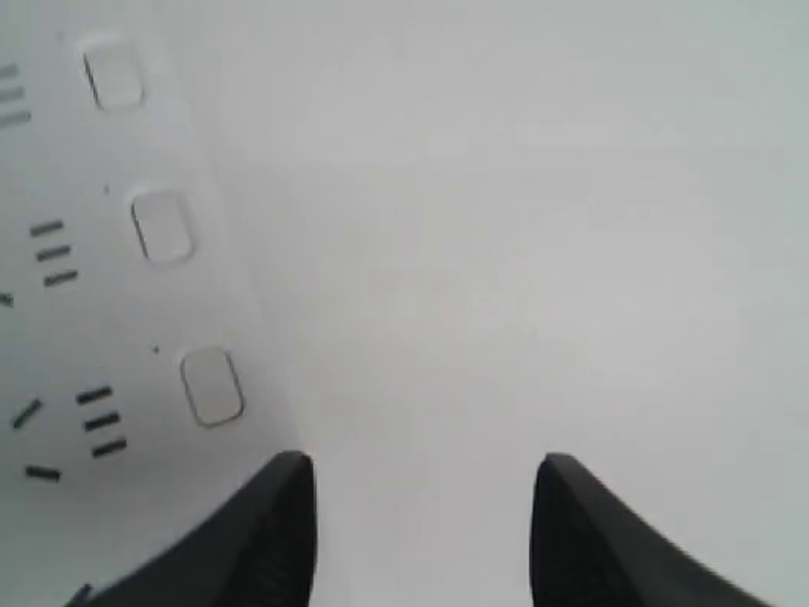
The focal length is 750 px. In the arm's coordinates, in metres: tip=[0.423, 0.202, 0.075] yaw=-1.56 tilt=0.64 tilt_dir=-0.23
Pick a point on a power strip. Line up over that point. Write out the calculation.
Power strip: at (100, 343)
Where the gripper would land: (353, 541)
Error right in the image ≈ -0.067 m
Error up in the image ≈ 0.046 m
Image right, in the arm's axes = (cos(yaw), sin(yaw)) = (cos(-1.56), sin(-1.56)) = (0.011, -1.000)
Image up, in the arm's axes = (-sin(yaw), cos(yaw)) = (1.000, 0.011)
Move = error right × image right + error up × image up = -0.067 × (0.011, -1.000) + 0.046 × (1.000, 0.011) = (0.045, 0.068) m
New position = tip + move = (0.423, 0.202) + (0.045, 0.068) = (0.468, 0.270) m
Distance to move = √(0.045² + 0.068²) = 0.082 m
Lined up before moving (within 0.02 m)? 0.082 ≥ 0.02, so no
